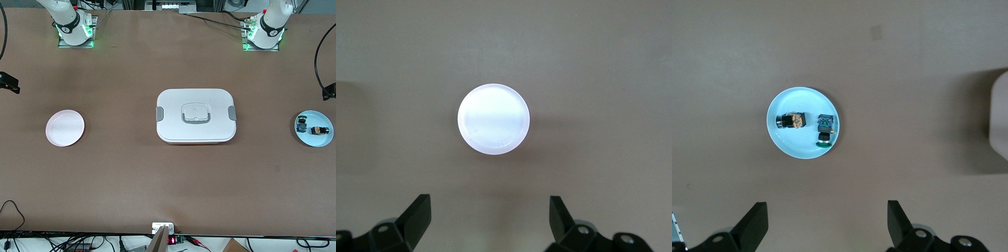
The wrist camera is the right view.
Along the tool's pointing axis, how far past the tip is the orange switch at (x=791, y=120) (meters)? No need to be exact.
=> Roughly 0.33 m
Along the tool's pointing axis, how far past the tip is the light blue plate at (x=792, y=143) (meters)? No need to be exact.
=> Roughly 0.37 m
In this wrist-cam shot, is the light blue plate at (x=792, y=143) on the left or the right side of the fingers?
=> Left
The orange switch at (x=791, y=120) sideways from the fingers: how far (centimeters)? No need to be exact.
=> 11 cm left
